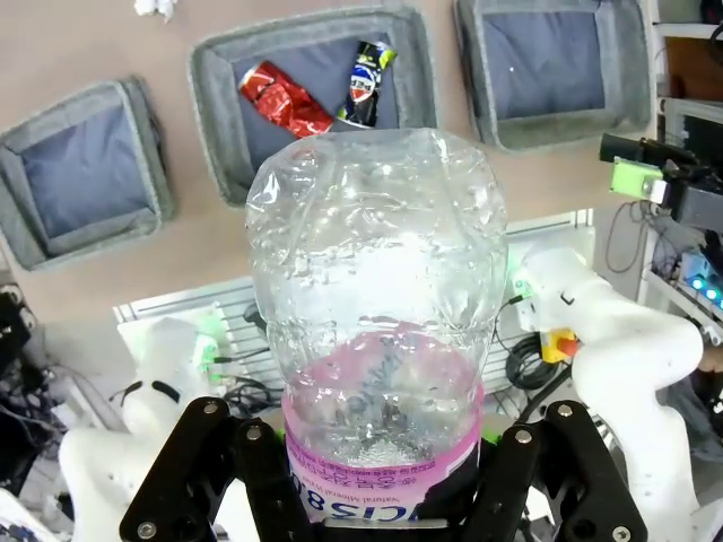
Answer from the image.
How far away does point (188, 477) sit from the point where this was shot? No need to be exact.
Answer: Approx. 9 cm
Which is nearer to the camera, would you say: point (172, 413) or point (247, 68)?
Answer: Point (247, 68)
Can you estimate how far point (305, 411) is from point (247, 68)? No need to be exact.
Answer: Approx. 51 cm
